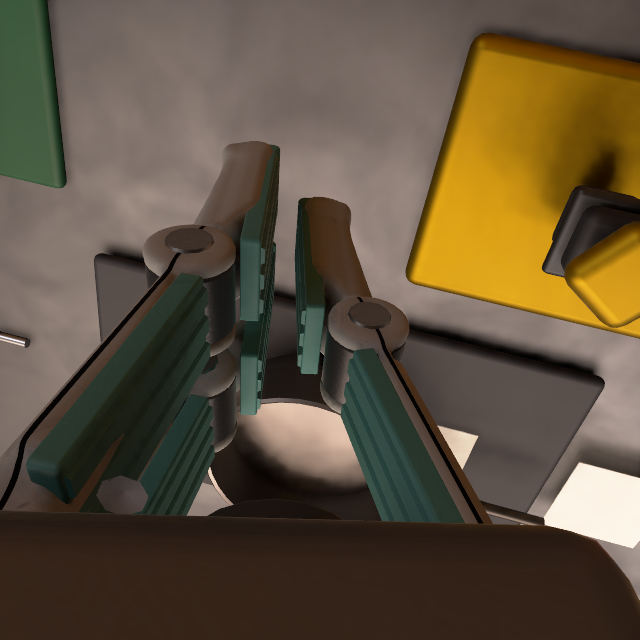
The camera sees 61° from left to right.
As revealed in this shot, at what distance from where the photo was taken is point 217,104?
0.785 feet

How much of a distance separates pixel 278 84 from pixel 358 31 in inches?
1.54

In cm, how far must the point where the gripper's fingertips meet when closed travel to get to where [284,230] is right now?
13.8

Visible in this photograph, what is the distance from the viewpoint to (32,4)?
226 millimetres

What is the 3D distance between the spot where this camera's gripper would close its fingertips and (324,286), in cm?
2.5

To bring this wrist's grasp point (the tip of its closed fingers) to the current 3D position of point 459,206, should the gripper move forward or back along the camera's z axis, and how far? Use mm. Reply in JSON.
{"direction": "forward", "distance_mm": 103}

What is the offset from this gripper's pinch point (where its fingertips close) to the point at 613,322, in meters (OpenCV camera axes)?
(0.106, 0.016, 0.049)

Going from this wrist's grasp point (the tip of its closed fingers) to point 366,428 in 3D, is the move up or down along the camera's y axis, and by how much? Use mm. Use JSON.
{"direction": "down", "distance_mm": 32}

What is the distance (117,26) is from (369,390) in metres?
0.218

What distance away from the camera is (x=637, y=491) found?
29.6cm

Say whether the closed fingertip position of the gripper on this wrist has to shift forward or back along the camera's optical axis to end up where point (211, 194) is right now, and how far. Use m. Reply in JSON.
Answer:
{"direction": "back", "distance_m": 0.024}

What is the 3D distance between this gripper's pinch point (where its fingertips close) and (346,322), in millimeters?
40

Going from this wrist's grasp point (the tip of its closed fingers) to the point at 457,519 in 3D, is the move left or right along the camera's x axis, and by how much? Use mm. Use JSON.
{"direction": "right", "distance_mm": 25}

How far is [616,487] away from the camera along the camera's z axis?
29.7cm

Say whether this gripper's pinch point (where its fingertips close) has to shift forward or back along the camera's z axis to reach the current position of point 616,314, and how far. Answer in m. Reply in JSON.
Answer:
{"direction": "forward", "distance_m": 0.047}

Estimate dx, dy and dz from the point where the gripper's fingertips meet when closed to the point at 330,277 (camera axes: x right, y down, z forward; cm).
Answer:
(1.1, 0.6, -2.3)

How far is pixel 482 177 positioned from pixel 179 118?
0.136 metres

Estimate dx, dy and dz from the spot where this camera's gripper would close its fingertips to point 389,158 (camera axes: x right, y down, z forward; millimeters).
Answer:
(39, -56, 106)

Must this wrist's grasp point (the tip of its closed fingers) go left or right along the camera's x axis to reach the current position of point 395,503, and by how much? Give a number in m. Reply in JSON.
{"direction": "right", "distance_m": 0.019}

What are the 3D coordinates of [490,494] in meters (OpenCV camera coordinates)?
(0.101, 0.103, 0.321)
